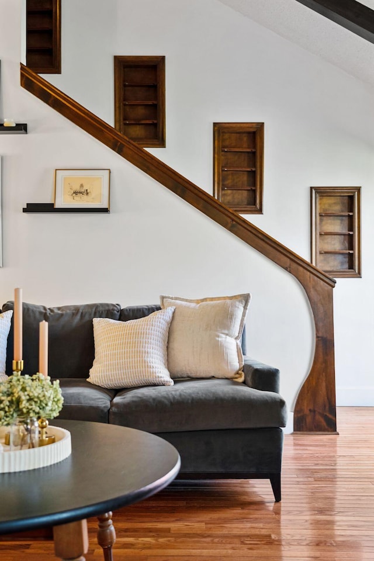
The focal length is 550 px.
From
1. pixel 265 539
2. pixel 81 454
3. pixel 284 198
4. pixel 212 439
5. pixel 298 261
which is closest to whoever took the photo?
pixel 81 454

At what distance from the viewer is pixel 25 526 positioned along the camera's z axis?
103 centimetres

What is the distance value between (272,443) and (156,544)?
708 mm

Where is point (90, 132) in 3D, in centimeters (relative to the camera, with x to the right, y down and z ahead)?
(-65, -100, 372)

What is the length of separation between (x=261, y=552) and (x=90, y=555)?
600 millimetres

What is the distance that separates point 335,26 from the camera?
465 centimetres

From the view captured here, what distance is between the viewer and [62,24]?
5.25m

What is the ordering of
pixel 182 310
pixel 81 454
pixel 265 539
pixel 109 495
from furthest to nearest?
pixel 182 310 > pixel 265 539 > pixel 81 454 > pixel 109 495

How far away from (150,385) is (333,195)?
3.15m

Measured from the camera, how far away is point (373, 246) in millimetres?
5129

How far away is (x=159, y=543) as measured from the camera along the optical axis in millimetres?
2020

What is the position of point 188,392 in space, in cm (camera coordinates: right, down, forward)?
(1, 51, 251)

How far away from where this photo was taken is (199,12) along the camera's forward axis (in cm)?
523

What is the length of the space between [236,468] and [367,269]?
3.16m

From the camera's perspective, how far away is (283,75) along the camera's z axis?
5211 millimetres

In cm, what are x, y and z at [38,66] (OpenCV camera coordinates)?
(-143, -206, 532)

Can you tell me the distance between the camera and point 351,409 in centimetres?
459

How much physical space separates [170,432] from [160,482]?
1215 millimetres

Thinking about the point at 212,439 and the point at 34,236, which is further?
the point at 34,236

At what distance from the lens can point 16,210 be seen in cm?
371

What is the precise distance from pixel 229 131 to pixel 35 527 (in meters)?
4.65

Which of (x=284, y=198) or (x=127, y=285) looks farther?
(x=284, y=198)

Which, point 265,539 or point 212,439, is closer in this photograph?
point 265,539
